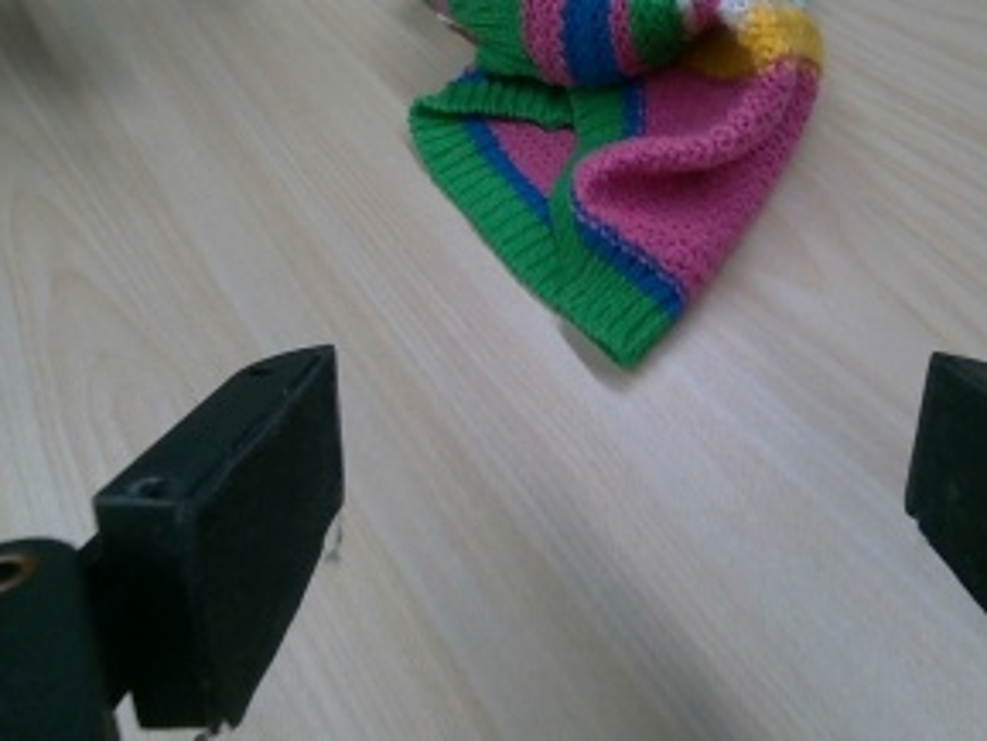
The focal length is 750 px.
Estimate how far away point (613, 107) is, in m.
0.224
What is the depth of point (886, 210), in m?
0.215
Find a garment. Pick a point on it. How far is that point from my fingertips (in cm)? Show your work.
Where the fingertips would meet: at (611, 374), depth ≈ 11.2 cm
Garment: at (633, 110), depth ≈ 22.1 cm
Ahead = object depth − fingertip depth = 22.1 − 11.2 = 10.9 cm
Right of the fingertips ≈ 1.5 cm
Down from the fingertips ≈ -7.2 cm
Total distance = √(ahead² + right² + down²) = √(10.9² + 1.5² + (-7.2)²) = 13.1 cm
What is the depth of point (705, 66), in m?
0.205
